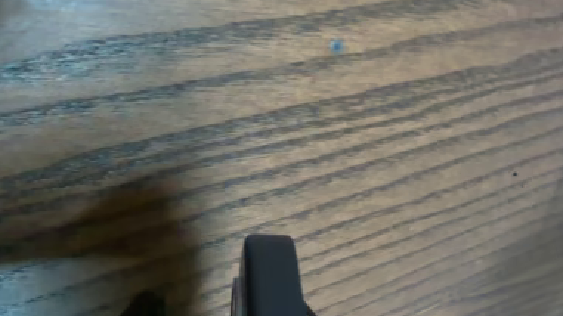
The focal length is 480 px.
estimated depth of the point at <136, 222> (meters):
0.101
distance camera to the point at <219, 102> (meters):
0.102
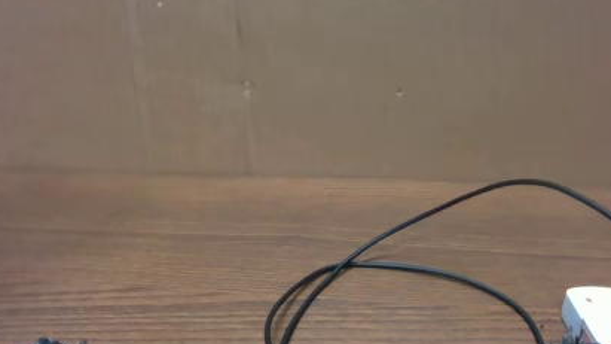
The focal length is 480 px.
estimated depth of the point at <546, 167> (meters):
0.599
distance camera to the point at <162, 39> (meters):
0.616
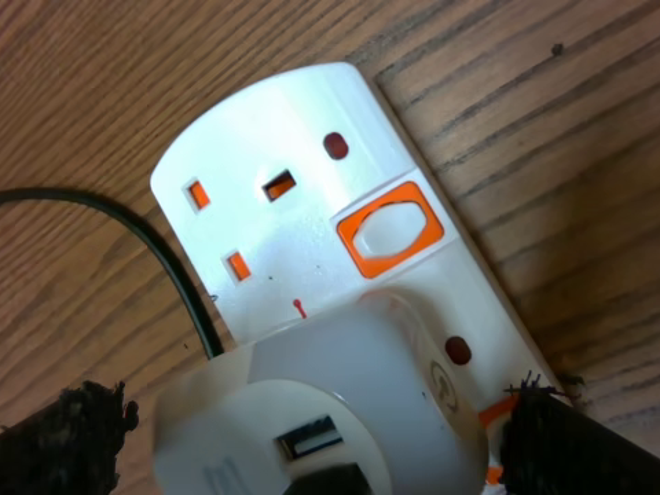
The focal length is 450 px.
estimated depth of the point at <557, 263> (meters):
0.115
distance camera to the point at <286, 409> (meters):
0.079
